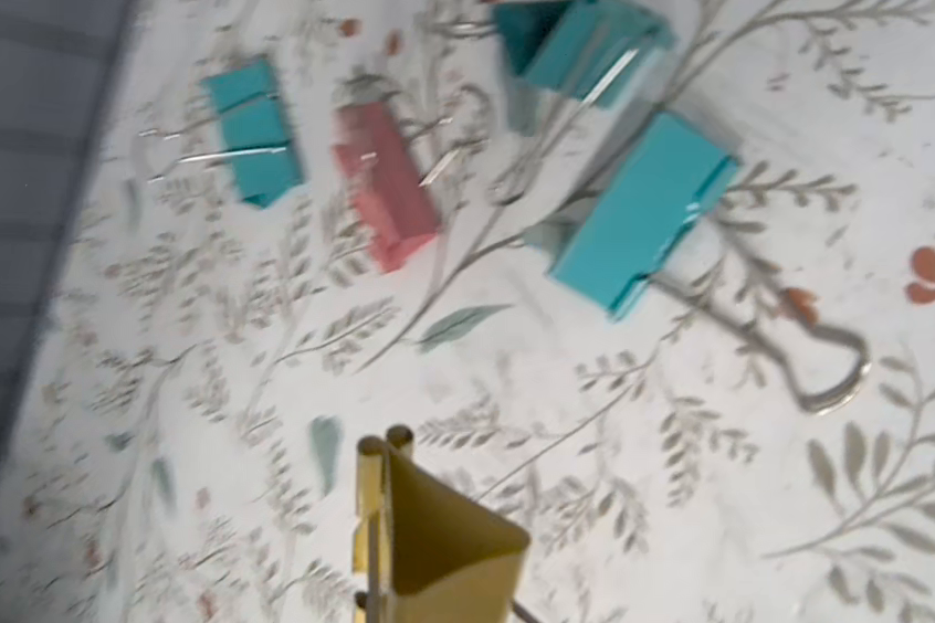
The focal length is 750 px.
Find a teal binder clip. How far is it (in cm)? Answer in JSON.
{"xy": [244, 92], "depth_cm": 29.7}
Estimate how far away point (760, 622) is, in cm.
20.2
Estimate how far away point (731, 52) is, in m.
0.19
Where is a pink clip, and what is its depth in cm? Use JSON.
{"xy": [391, 202], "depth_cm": 24.9}
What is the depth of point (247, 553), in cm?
34.1
